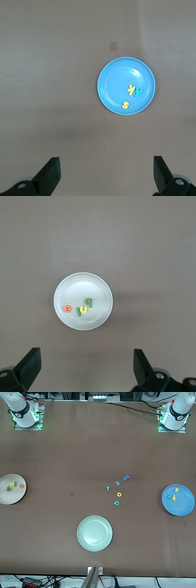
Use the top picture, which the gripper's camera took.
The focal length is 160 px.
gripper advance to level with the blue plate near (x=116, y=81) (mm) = 401
